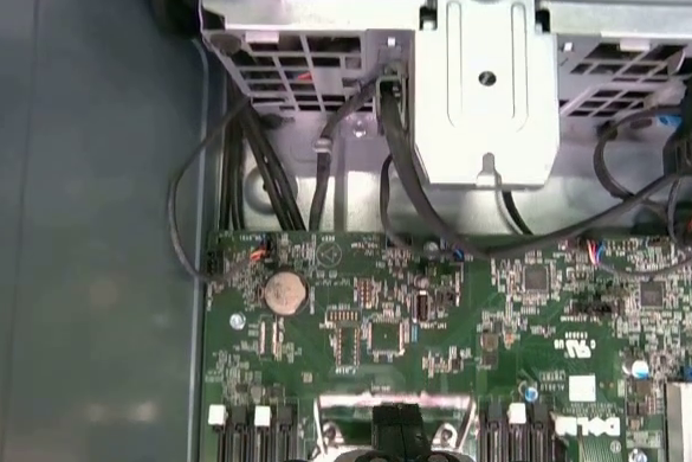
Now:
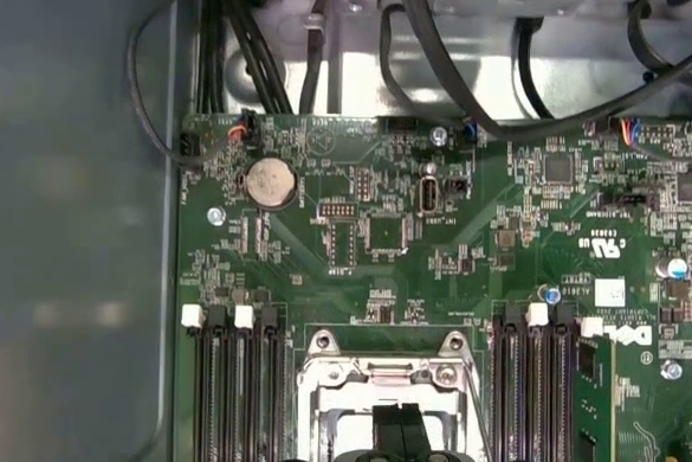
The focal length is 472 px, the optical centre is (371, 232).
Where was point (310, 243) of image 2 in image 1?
[319, 345]
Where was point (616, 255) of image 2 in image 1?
[587, 355]
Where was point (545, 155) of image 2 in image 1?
[525, 267]
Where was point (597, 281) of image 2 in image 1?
[571, 378]
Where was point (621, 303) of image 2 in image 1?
[592, 398]
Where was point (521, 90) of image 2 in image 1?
[503, 204]
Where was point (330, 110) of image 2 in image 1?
[337, 221]
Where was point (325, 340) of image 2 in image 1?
[332, 431]
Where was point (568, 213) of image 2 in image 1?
[545, 318]
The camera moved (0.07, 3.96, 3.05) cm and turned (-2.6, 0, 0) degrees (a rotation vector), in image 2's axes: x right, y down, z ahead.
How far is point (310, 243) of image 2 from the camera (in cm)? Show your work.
Same point in image 1: (319, 345)
Lens distortion: small
With the camera's turn undone = (319, 345) rotated by (2.6, 0, 0) degrees = (320, 323)
Parallax in y = 323 - 243 = 80 px
Pixels from centre = 323 - 232 = 91 px
Depth = (focal length × move down - pixels from centre × move ahead) / parallax = (472 × 3.96 - 91 × 3.05) / 80 = (1869.12 - 277.55) / 80 = 1591.57 / 80 = 19.9 cm
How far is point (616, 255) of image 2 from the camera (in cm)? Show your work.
Same point in image 1: (587, 355)
Lens distortion: small
With the camera's turn undone = (587, 355) rotated by (2.6, 0, 0) degrees = (585, 332)
Parallax in y = 332 - 255 = 77 px
Pixels from centre = 332 - 232 = 100 px
Depth = (focal length × move down - pixels from centre × move ahead) / parallax = (472 × 3.96 - 100 × 3.05) / 77 = (1869.12 - 305) / 77 = 1564.12 / 77 = 20.3 cm
